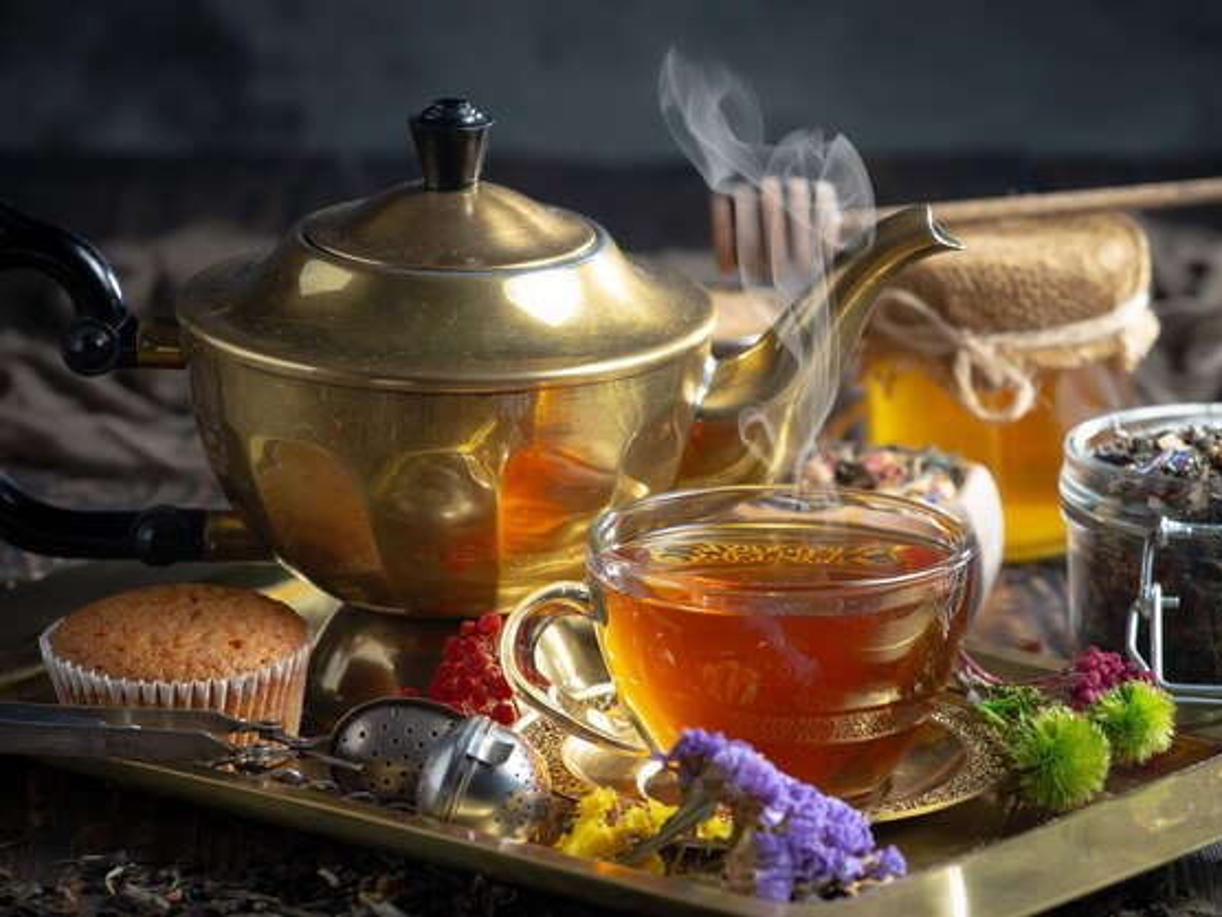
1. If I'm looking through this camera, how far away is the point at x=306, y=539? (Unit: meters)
0.848 m
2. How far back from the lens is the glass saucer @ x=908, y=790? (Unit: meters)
0.785 m
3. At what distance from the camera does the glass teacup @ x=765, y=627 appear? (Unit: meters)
0.754 m
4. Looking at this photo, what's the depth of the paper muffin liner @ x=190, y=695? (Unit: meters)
0.817 m
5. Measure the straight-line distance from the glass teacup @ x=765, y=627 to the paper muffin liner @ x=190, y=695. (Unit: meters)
0.155 m
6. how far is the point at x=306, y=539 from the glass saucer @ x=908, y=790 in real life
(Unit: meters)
0.172 m
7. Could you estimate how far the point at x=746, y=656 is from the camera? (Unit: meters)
0.760 m
